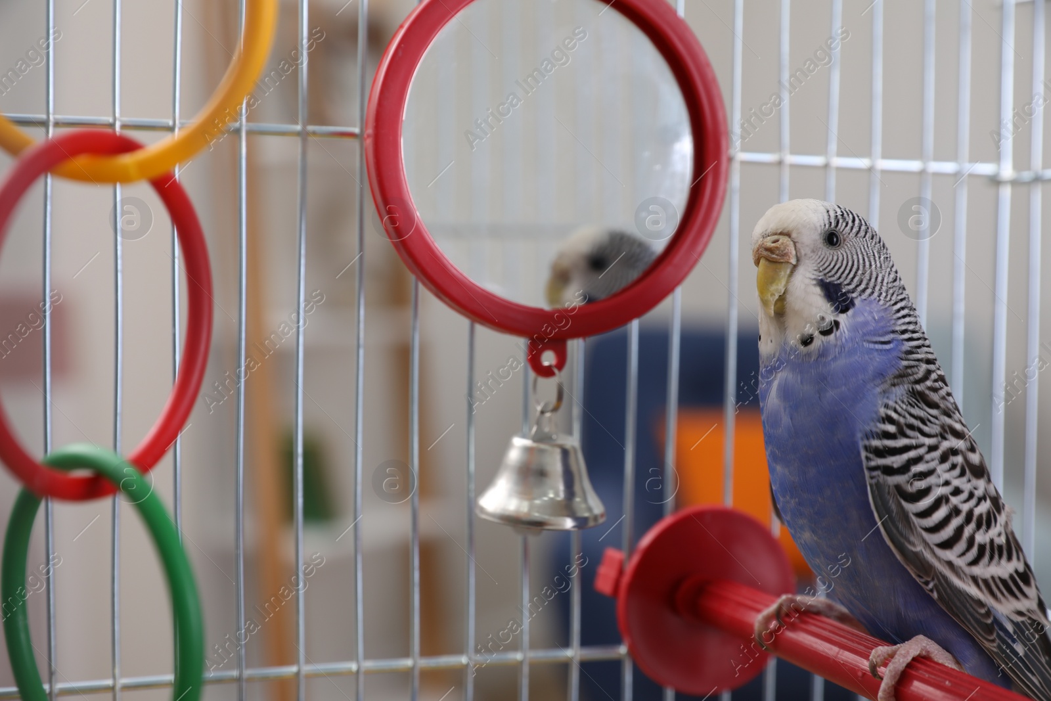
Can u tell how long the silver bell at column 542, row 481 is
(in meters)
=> roughly 0.031 m
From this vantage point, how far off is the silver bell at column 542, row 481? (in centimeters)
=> roughly 23.9 cm
